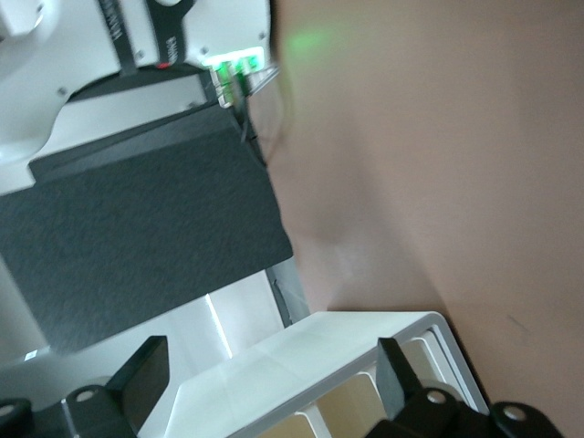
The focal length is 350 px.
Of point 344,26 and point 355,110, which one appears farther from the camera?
point 355,110

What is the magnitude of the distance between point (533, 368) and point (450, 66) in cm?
23.6

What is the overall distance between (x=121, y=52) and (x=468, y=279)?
432mm

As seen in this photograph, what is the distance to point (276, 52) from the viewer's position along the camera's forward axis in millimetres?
476

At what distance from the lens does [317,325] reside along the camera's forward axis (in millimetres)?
539

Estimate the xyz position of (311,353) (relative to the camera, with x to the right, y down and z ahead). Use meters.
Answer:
(0.019, 0.146, 0.394)

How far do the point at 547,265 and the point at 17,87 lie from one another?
49.7cm

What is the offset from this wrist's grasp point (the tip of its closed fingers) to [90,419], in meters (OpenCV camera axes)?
(-0.043, -0.011, -0.072)

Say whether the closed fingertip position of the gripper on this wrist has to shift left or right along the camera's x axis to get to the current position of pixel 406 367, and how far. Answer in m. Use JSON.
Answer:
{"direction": "right", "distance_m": 0.050}

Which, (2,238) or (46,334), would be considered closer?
(2,238)

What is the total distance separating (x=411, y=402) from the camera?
104mm

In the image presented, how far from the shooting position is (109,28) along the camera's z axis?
37.9cm

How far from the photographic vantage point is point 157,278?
100.54 inches

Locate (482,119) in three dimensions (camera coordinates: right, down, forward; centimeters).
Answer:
(12.5, -7.0, 23.5)

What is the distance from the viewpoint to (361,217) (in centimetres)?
43.2

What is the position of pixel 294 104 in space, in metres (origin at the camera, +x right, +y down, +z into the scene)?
(-0.001, -0.163, 0.486)

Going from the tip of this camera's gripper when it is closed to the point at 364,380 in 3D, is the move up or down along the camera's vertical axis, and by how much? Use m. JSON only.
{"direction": "down", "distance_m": 0.084}

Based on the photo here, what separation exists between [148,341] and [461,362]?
12.00 inches

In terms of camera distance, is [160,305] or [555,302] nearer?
[555,302]

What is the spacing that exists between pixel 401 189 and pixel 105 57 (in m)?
0.355

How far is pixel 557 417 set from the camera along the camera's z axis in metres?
0.268

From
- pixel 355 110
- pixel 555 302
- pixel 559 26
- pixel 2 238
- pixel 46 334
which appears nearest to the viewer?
pixel 559 26

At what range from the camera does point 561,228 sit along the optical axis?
213mm

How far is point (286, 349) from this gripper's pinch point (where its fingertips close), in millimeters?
326

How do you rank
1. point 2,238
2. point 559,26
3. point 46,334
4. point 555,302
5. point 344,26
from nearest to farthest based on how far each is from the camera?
point 559,26 → point 555,302 → point 344,26 → point 2,238 → point 46,334

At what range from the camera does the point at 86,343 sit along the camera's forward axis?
2431mm

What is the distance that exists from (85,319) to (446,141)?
274.7 cm
